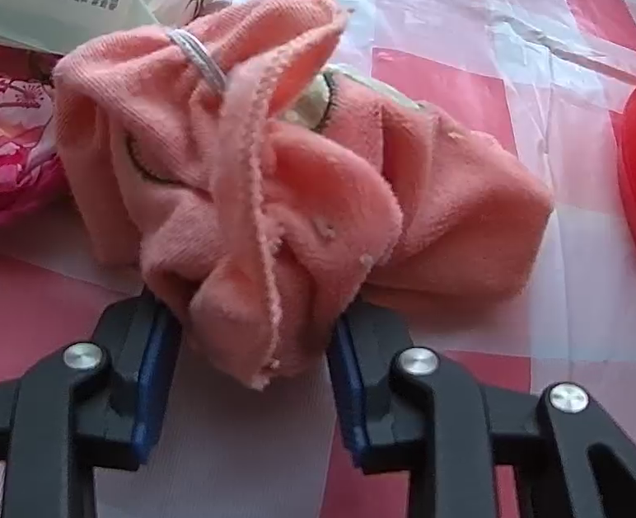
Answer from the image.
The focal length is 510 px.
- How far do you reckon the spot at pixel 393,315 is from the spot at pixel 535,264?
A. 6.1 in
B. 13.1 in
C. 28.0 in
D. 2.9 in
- D
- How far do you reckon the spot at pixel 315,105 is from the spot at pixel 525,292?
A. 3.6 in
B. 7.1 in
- A
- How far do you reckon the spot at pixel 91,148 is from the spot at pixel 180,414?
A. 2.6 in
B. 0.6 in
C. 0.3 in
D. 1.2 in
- A
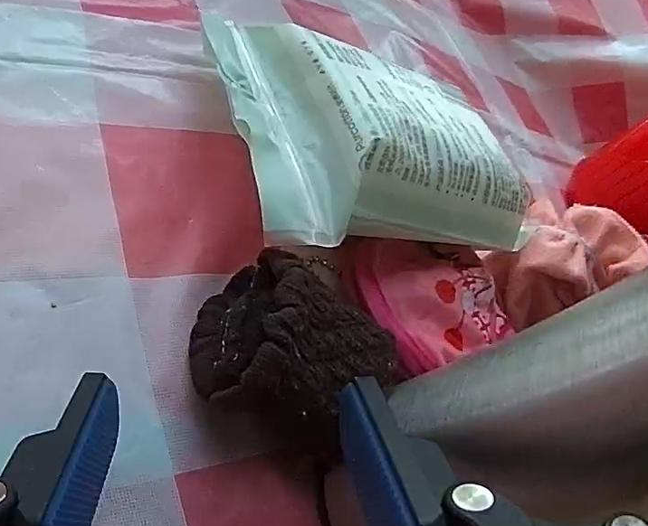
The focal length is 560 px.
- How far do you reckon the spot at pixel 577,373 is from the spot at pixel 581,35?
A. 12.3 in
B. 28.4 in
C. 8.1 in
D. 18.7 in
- D
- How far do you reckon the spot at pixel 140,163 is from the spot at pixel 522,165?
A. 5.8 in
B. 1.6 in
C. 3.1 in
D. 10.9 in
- D
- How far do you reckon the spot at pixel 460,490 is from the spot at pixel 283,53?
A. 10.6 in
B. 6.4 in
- B
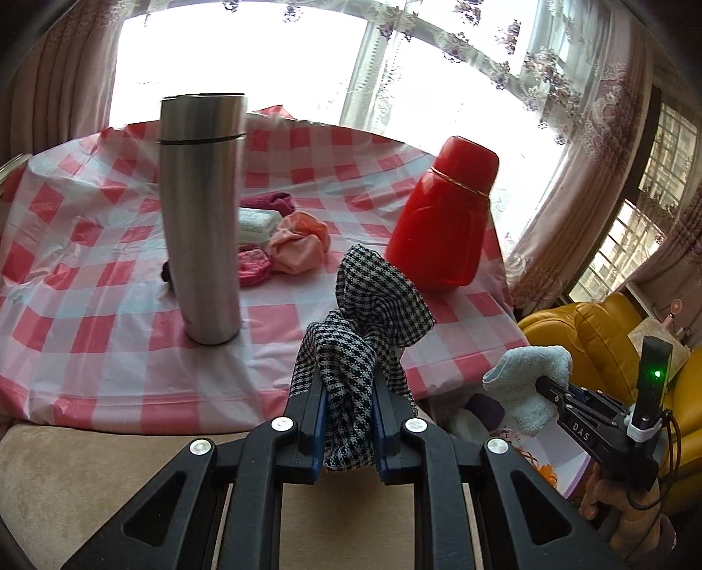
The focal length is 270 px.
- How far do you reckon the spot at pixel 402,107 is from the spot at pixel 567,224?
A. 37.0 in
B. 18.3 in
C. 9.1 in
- A
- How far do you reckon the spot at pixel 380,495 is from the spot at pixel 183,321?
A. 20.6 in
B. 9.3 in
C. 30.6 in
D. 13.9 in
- B
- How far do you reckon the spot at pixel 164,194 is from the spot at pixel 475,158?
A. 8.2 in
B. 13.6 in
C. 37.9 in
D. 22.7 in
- B
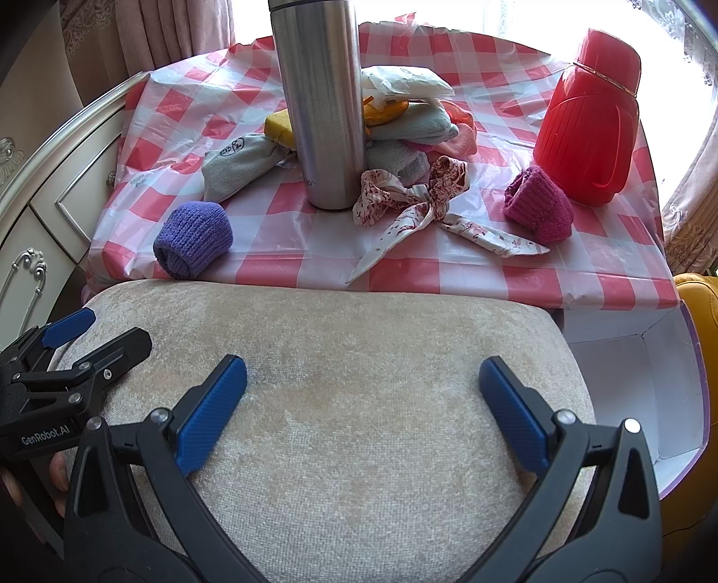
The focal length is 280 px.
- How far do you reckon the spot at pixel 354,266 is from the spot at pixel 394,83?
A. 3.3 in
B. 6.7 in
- B
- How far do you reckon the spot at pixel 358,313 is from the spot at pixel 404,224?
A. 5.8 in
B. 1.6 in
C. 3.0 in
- C
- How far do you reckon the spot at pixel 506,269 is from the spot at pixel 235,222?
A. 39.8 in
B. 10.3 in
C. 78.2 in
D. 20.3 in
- B
